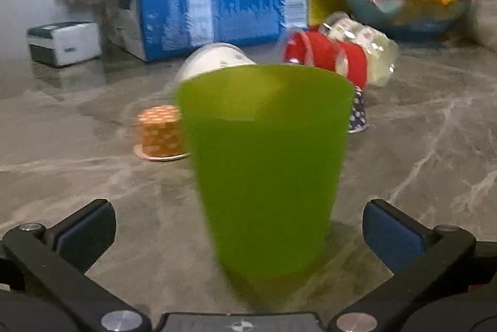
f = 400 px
Exceeds 80 millimetres in width: the green plastic cup? Return a boolean.
Answer:
False
How far from the camera would you say the blue bowl is, in millimetres? Tell me briefly.
Answer:
Roughly 601 millimetres.
Give me a length estimate for the green plastic cup. (Unit: millimetres) Tell me briefly.
Answer:
I'd put the green plastic cup at 98 millimetres.
What distance is the green plastic cup from the camera at, in millimetres? Tell me briefly.
Answer:
The green plastic cup sits about 135 millimetres away.
